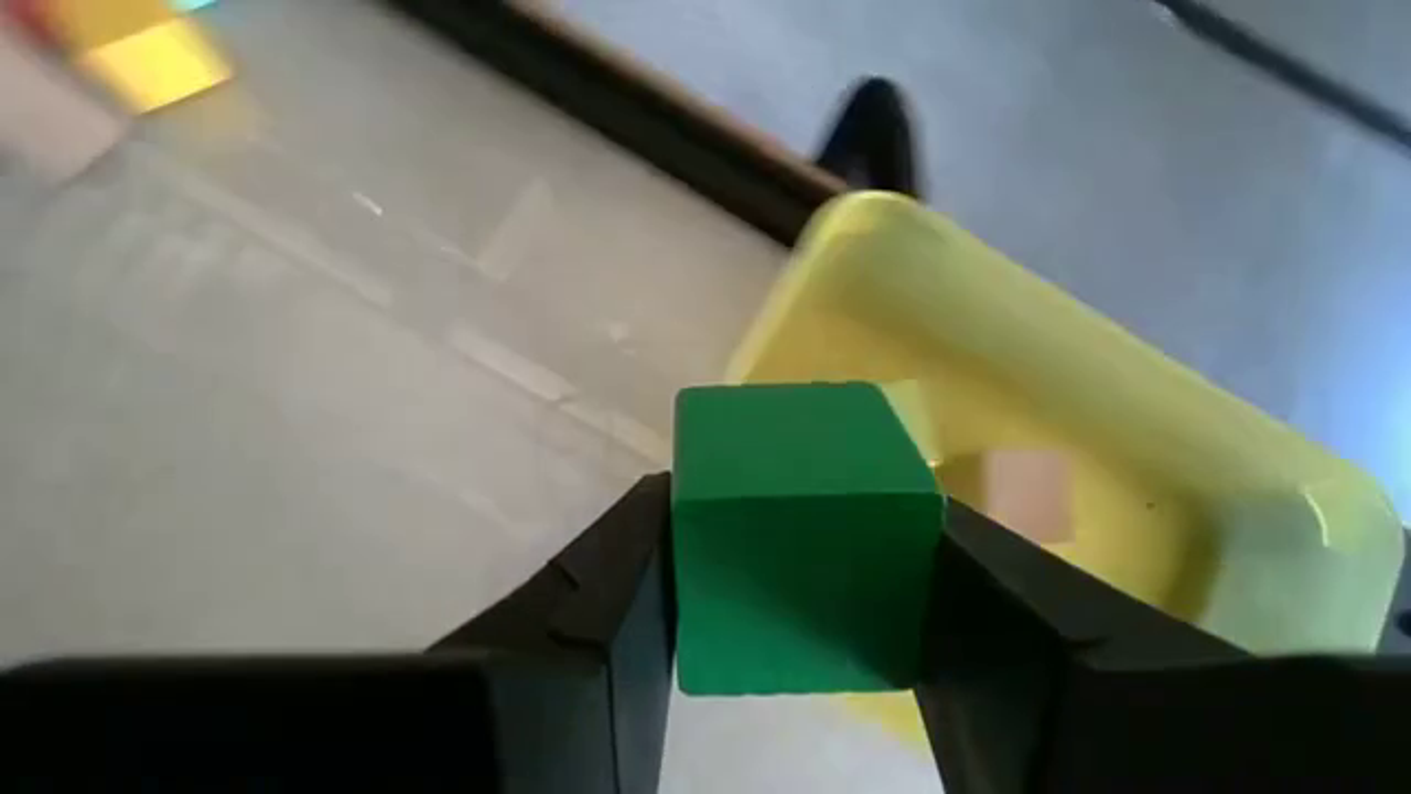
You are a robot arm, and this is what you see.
- In terms of distance to the camera, which is greater: the green block seen at (796, 530) or the yellow tray seen at (1103, 420)?
= yellow tray
- From the camera, how far is the tan block seen at (1026, 490)? In cm, please.
= 22.3
- Set the gripper width for the green block seen at (796, 530): how wide is it? In cm, please.
= 3.1
